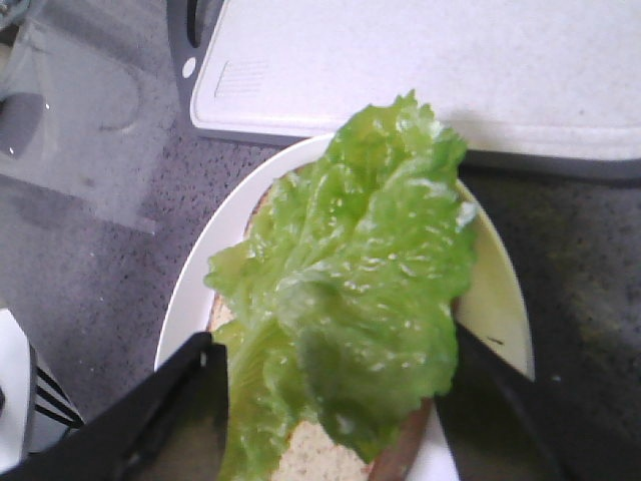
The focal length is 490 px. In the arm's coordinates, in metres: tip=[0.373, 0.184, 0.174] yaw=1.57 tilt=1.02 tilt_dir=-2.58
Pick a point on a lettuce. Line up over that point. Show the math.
Lettuce: at (361, 272)
Spot straight below the gripper: (329, 364)
Offset right in the picture ≈ 0.008 m
Offset up in the picture ≈ 0.022 m
Picture right, in the arm's axes = (cos(yaw), sin(yaw)) = (cos(1.57), sin(1.57)) = (0.001, 1.000)
Picture up, in the arm's axes = (-sin(yaw), cos(yaw)) = (-1.000, 0.001)
Move = offset right × picture right + offset up × picture up = 0.008 × (0.001, 1.000) + 0.022 × (-1.000, 0.001) = (-0.022, 0.008) m
Goal = tip + move = (0.373, 0.184) + (-0.022, 0.008) = (0.351, 0.192) m
Distance to move = √((-0.022)² + 0.008²) = 0.023 m
Lined up to begin with (within 0.02 m)? 0.023 ≥ 0.02, so no
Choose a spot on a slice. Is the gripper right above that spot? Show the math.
Slice: at (311, 456)
Spot straight below the gripper: (329, 364)
Offset right in the picture ≈ -0.045 m
Offset up in the picture ≈ -0.019 m
Picture right, in the arm's axes = (cos(yaw), sin(yaw)) = (cos(1.57), sin(1.57)) = (0.001, 1.000)
Picture up, in the arm's axes = (-sin(yaw), cos(yaw)) = (-1.000, 0.001)
Move = offset right × picture right + offset up × picture up = -0.045 × (0.001, 1.000) + (-0.019) × (-1.000, 0.001) = (0.019, -0.045) m
Goal = tip + move = (0.373, 0.184) + (0.019, -0.045) = (0.392, 0.139) m
Distance to move = √(0.019² + (-0.045)²) = 0.049 m
Lined up (within 0.02 m)? 0.049 ≥ 0.02, so no
